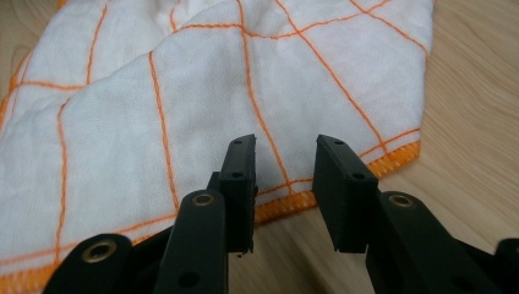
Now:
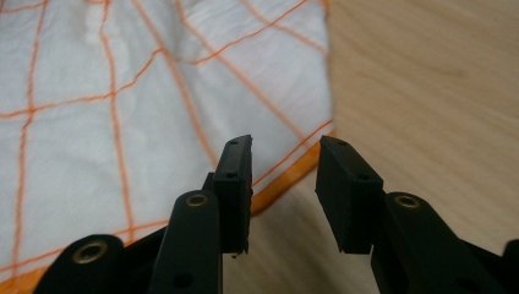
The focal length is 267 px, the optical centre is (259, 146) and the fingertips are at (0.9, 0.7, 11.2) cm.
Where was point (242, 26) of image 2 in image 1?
[334, 8]
